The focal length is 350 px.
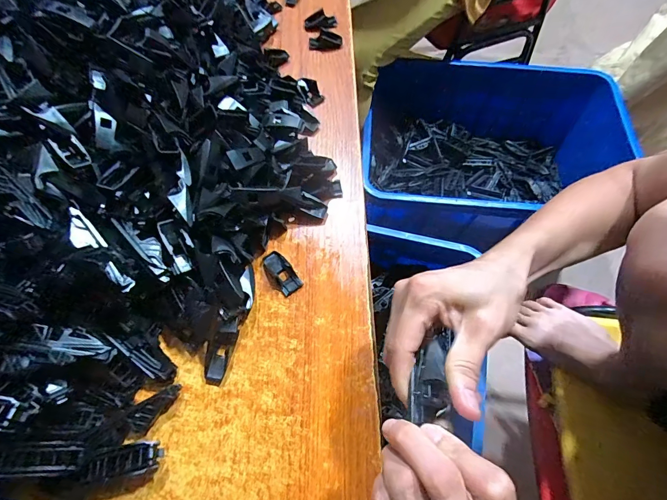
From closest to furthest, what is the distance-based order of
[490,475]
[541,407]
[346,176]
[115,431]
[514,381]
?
[490,475] → [115,431] → [346,176] → [541,407] → [514,381]

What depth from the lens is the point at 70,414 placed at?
24.4cm

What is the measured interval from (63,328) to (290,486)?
0.196 m

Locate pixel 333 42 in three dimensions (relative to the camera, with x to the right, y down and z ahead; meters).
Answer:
(-0.001, -0.255, 0.436)

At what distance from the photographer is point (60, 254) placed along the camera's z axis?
0.837ft

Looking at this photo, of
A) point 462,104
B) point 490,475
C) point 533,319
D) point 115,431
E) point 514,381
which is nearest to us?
point 490,475

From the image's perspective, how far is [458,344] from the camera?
0.205 meters

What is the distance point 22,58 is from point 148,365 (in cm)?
27.3

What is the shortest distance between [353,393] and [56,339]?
217 mm

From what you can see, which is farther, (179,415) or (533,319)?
(533,319)

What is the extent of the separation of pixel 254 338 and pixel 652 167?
0.358m

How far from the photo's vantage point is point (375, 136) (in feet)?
2.732

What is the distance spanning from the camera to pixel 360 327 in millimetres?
297

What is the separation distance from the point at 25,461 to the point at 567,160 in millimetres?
1270

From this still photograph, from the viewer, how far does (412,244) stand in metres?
0.667

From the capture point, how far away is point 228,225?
29.1 cm

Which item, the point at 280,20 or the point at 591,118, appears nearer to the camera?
the point at 280,20

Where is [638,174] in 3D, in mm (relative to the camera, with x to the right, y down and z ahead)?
(259, -65, 301)

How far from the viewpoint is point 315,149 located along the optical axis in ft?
1.237

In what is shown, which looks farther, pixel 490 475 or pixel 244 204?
pixel 244 204

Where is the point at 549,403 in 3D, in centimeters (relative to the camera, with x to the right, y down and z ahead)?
(33.5, 23.7, 54.8)

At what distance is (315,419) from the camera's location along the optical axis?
0.267 m

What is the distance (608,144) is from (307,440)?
1.173 metres
